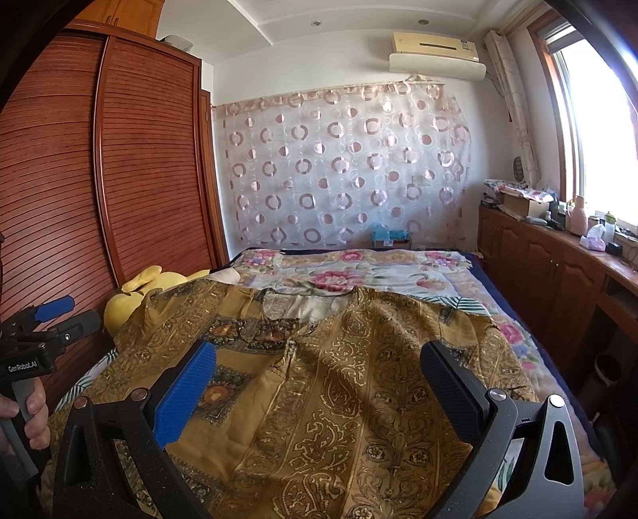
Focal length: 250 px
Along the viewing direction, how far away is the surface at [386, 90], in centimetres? Maybe 160.5cm.
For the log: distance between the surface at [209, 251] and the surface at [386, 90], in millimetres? Best guess: 1900mm.
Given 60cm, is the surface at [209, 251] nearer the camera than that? Nope
